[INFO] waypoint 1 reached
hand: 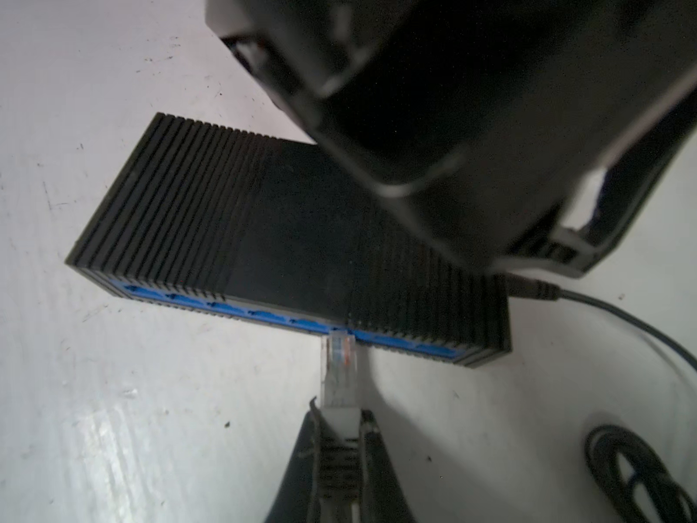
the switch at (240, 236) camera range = 0.098 m
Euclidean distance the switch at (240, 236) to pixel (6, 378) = 0.092 m
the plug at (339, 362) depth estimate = 0.095 m
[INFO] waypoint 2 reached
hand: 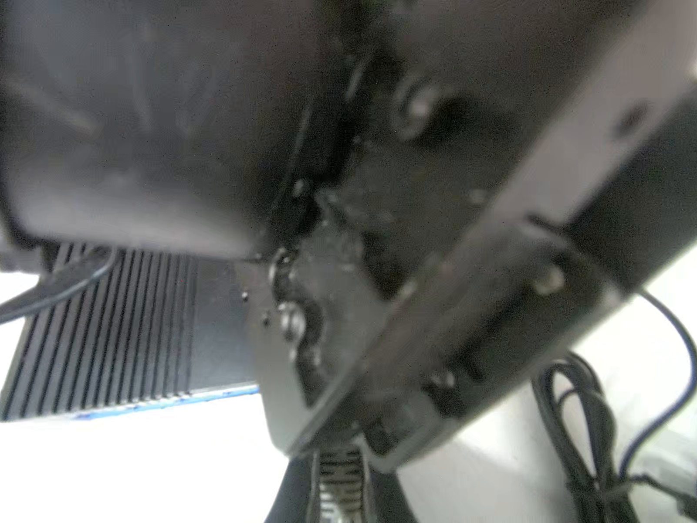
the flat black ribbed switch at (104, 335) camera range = 0.110 m
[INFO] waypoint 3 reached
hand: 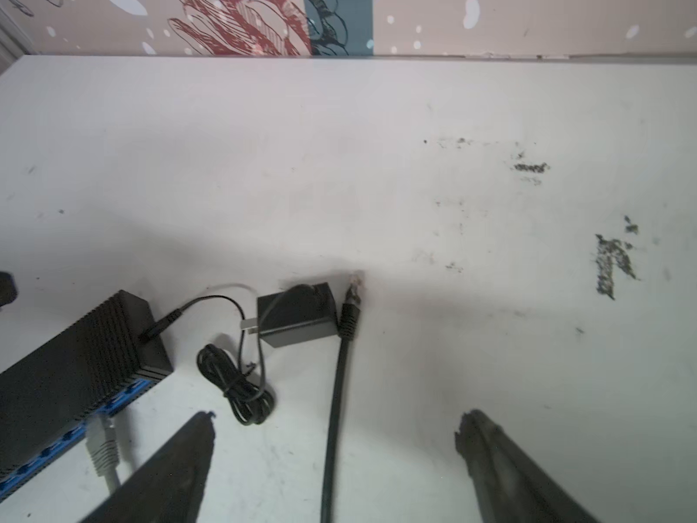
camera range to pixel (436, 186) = 0.258 m
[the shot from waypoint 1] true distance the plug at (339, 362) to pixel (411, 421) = 0.034 m
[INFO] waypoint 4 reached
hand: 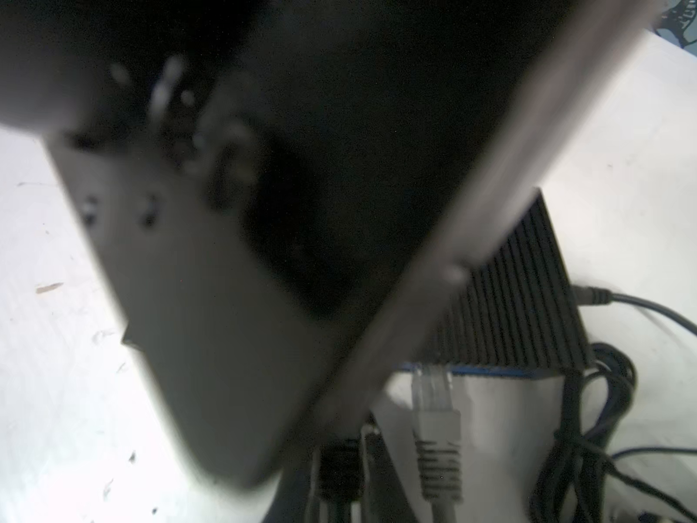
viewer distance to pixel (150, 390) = 0.097 m
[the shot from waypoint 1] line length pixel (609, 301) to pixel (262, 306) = 0.145 m
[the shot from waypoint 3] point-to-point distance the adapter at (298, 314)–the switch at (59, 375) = 0.172 m
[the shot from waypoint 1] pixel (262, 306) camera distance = 0.089 m
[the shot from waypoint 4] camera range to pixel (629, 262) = 0.146 m
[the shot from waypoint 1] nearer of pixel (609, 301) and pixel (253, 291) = Pixel (253, 291)
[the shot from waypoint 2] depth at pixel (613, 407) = 0.104 m
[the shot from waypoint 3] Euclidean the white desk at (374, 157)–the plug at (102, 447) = 0.288 m
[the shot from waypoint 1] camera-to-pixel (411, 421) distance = 0.104 m
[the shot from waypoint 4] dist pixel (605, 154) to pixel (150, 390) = 0.252 m
